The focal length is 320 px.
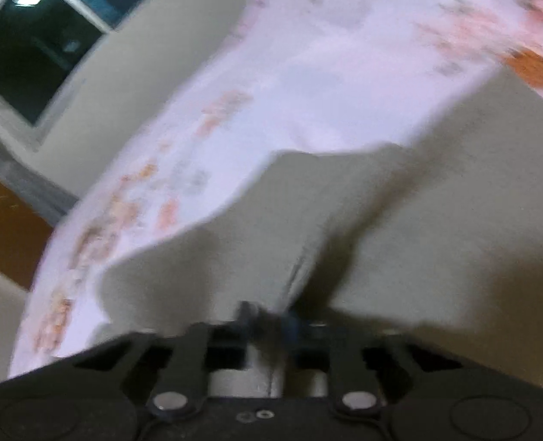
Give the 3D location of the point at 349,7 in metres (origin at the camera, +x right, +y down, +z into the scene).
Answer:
(0.106, -0.290, 0.355)

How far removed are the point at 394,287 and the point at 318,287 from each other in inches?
1.55

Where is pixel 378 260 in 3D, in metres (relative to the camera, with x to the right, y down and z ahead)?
(0.053, 0.020, 0.154)

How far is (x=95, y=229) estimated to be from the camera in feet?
2.384

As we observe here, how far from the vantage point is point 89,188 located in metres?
1.879

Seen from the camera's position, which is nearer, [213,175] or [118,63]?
[213,175]

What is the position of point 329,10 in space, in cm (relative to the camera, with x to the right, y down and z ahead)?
(8.5, -30.8, 39.3)

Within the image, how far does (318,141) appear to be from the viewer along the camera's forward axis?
0.284 m

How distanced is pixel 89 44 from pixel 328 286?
206.5cm

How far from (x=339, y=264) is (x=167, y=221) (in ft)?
1.008

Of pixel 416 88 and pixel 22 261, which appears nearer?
pixel 416 88

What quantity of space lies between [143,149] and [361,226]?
0.820 meters

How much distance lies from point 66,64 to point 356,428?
218.5cm

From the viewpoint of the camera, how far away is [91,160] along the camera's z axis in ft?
5.886

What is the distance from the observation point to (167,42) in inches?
61.91

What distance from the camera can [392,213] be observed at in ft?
0.528

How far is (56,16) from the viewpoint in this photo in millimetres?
1322

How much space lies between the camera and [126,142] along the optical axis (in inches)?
70.71

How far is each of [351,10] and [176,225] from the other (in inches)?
14.42

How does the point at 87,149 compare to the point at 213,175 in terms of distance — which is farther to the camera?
the point at 87,149

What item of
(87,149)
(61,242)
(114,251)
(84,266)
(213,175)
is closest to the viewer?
(213,175)

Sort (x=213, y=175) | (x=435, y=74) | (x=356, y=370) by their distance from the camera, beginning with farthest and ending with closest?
1. (x=213, y=175)
2. (x=435, y=74)
3. (x=356, y=370)

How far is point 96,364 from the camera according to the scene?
0.224 feet
